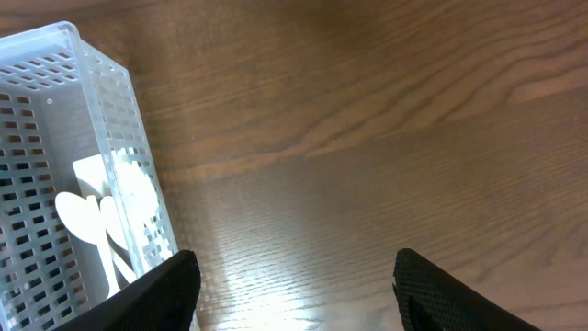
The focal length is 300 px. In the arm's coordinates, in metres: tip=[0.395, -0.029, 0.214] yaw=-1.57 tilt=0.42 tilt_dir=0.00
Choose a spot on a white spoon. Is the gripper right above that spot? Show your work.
White spoon: pixel (78, 211)
Going straight down, the gripper lands at: (291, 194)
Error right in the picture ≈ -0.219 m
Error up in the picture ≈ -0.018 m
Picture right, in the arm's axes = (cos(yaw), sin(yaw)) = (cos(-1.57), sin(-1.57)) = (0.001, -1.000)
Picture up, in the arm's axes = (-sin(yaw), cos(yaw)) = (1.000, 0.001)
Move = error right * picture right + error up * picture up = -0.219 * (0.001, -1.000) + (-0.018) * (1.000, 0.001) = (-0.018, 0.219) m
Goal = tip + move = (0.395, -0.029) + (-0.018, 0.219) = (0.377, 0.190) m
Distance to move = sqrt((-0.018)^2 + 0.219^2) = 0.220 m
Lined up (within 0.02 m)? 0.220 >= 0.02, so no
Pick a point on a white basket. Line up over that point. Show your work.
White basket: pixel (70, 118)
Going straight down, the gripper lands at: (291, 194)
Error right in the picture ≈ -0.238 m
Error up in the picture ≈ 0.080 m
Picture right, in the arm's axes = (cos(yaw), sin(yaw)) = (cos(-1.57), sin(-1.57)) = (0.001, -1.000)
Picture up, in the arm's axes = (-sin(yaw), cos(yaw)) = (1.000, 0.001)
Move = error right * picture right + error up * picture up = -0.238 * (0.001, -1.000) + 0.080 * (1.000, 0.001) = (0.080, 0.238) m
Goal = tip + move = (0.395, -0.029) + (0.080, 0.238) = (0.475, 0.209) m
Distance to move = sqrt(0.080^2 + 0.238^2) = 0.251 m
Already lined up (within 0.02 m)? 0.251 >= 0.02, so no
